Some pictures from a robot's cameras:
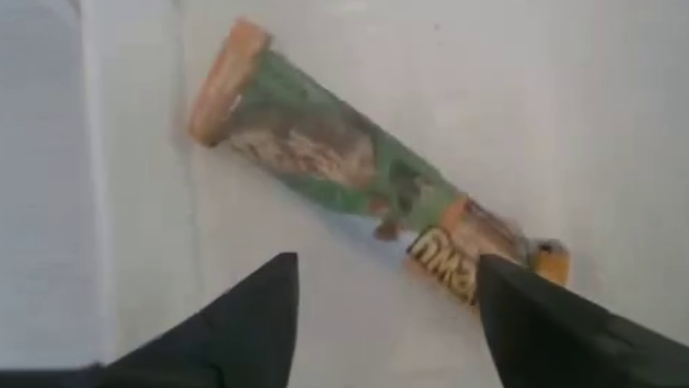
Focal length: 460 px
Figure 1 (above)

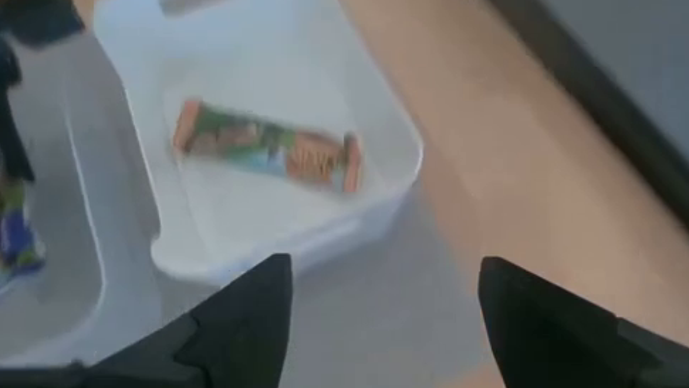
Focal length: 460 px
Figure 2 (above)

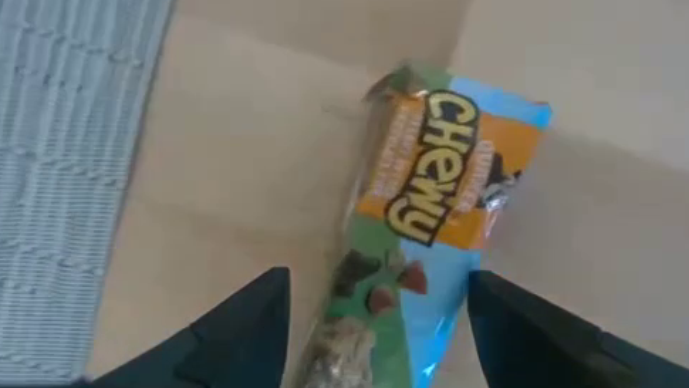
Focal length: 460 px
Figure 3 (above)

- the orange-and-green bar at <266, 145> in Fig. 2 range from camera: 0.299 m
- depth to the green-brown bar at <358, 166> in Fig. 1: 0.142 m
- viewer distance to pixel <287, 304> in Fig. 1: 0.100 m
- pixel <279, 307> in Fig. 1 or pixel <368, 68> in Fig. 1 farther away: pixel <368, 68> in Fig. 1
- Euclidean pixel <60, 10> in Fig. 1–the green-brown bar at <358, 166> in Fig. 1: 0.128 m
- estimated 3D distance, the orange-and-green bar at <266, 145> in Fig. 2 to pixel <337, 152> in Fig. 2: 0.046 m
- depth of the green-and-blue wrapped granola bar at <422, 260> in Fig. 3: 0.103 m
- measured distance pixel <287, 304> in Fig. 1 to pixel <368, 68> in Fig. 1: 0.093 m
